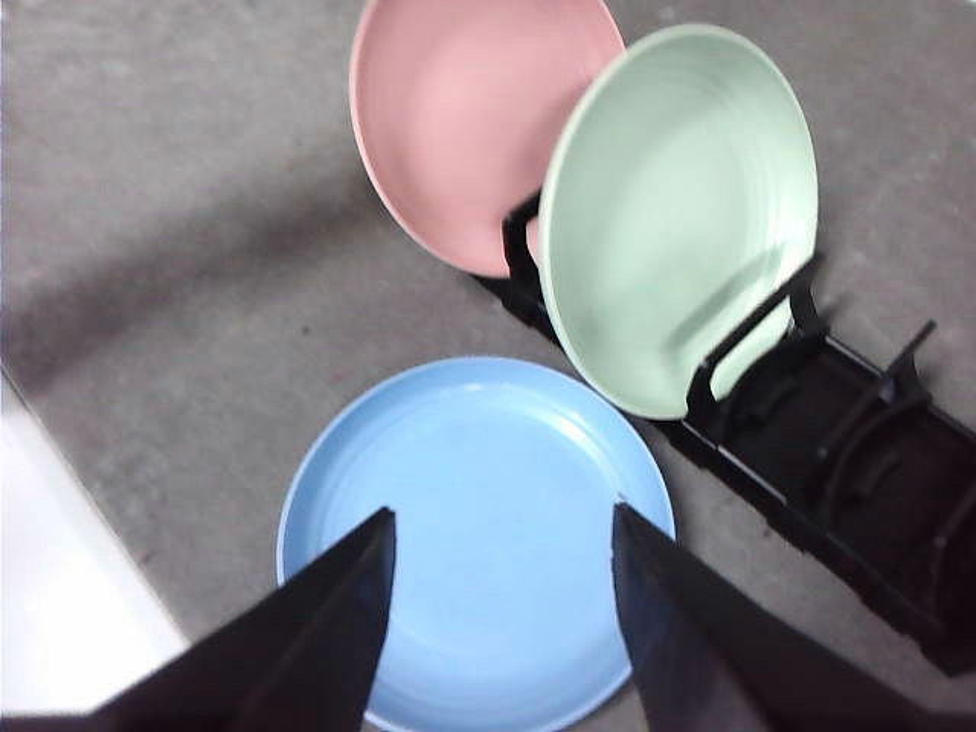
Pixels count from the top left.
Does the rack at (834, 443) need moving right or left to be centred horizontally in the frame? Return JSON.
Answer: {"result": "left"}
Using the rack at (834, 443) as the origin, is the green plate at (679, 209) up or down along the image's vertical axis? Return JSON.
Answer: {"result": "up"}
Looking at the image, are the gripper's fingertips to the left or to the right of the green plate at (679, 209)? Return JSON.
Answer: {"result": "left"}
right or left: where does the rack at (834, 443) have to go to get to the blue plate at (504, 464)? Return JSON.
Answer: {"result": "left"}
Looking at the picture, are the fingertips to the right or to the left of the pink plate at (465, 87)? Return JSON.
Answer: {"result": "right"}
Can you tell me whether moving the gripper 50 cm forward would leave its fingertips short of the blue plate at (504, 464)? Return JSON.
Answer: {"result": false}
